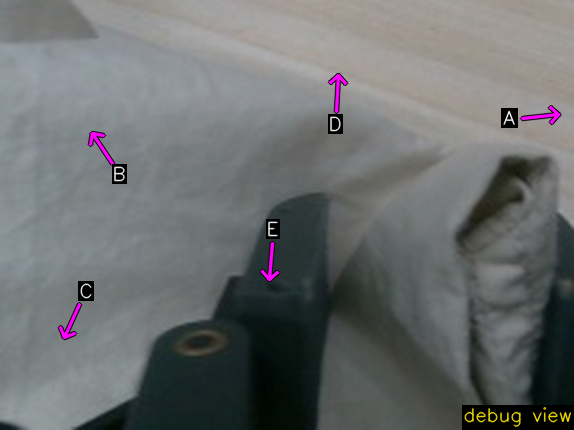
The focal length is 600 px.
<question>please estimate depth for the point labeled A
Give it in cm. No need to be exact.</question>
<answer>12 centimetres</answer>
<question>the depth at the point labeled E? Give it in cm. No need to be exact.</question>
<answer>7 centimetres</answer>
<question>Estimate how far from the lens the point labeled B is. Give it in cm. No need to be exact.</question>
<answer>11 centimetres</answer>
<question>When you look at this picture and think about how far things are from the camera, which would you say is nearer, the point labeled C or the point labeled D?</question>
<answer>the point labeled C</answer>
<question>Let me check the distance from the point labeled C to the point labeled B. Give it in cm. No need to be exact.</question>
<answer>3 centimetres</answer>
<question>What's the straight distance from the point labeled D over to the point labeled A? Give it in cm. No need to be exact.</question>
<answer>5 centimetres</answer>
